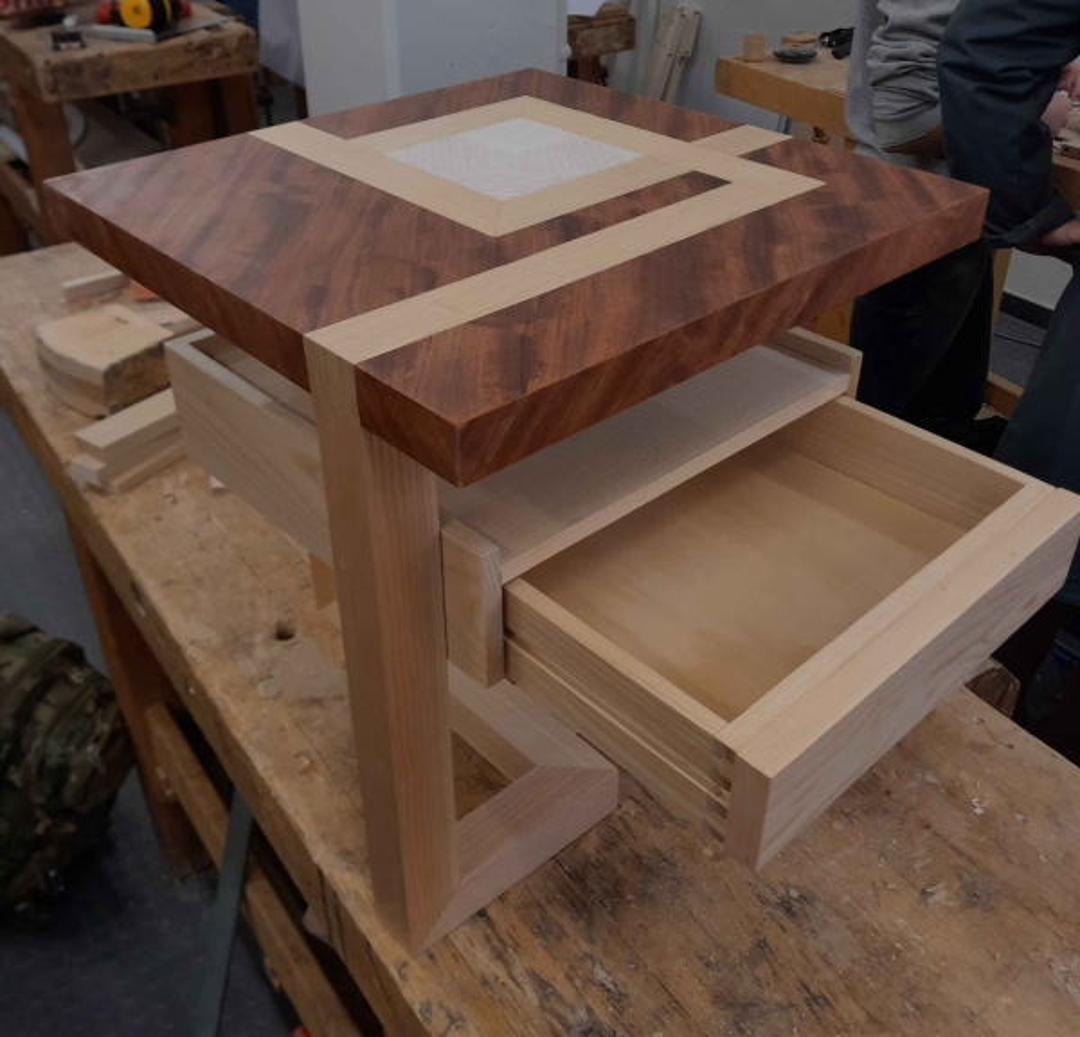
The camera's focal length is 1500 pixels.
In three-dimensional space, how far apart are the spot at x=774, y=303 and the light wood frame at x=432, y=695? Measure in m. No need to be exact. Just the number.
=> 0.4
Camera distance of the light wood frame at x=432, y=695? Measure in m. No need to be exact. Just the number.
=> 1.0
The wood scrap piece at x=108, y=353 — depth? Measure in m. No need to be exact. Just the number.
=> 1.7
